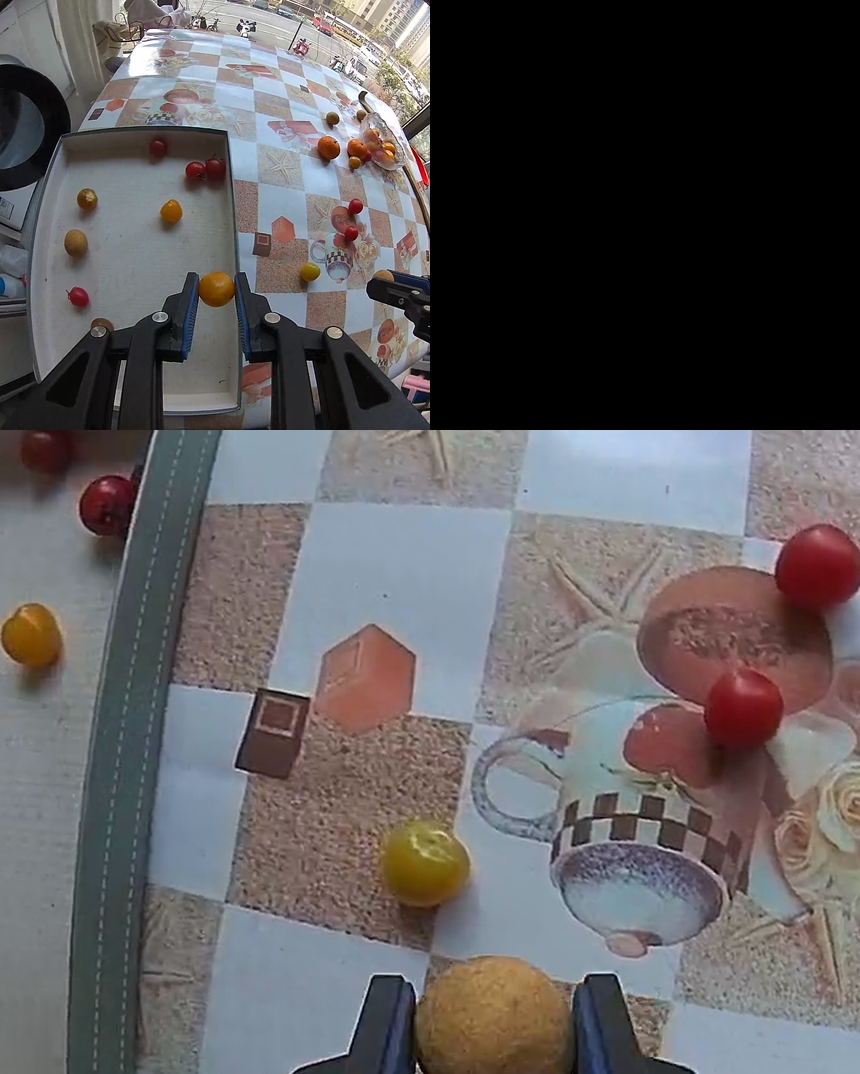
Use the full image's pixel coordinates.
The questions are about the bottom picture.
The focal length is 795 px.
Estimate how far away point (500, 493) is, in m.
0.222
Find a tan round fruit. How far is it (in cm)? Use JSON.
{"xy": [493, 1040], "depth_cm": 10.7}
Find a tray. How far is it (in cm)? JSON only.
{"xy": [155, 542], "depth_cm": 22.1}
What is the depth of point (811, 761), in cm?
19.5
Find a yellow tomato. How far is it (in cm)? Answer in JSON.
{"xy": [422, 862], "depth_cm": 19.8}
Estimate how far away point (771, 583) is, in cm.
20.2
